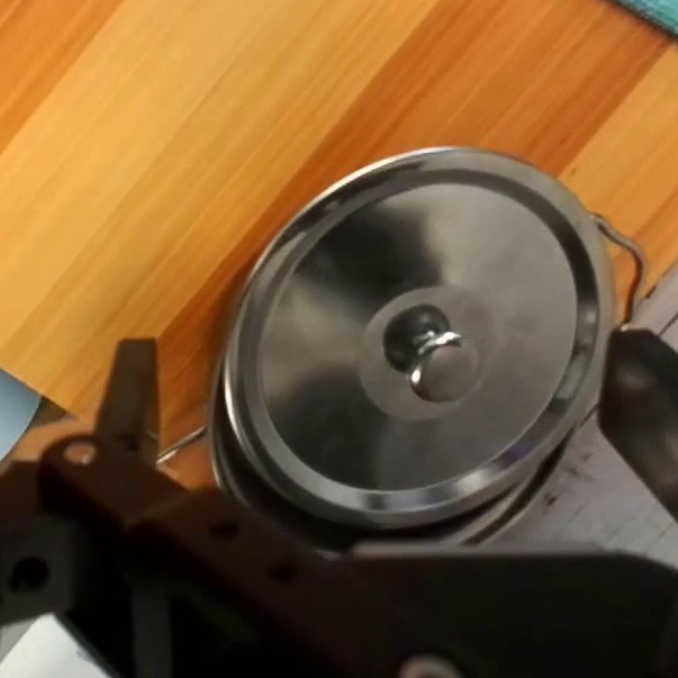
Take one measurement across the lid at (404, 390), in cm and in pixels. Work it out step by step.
True size: about 9.7 cm
Edges: (363, 531), (475, 149)
Size in the image = sqrt((475 - 363)^2 + (531 - 149)^2) = 398 px
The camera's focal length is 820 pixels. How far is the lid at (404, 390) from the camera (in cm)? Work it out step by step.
Depth = focal length * true size / size in the image = 820 * 9.7 / 398 = 20.0 cm
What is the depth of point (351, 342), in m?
0.200
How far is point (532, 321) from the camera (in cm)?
20.1
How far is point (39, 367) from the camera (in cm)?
20.7
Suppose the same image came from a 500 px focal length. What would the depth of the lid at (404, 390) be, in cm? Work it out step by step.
Depth = focal length * true size / size in the image = 500 * 9.7 / 398 = 12.2 cm
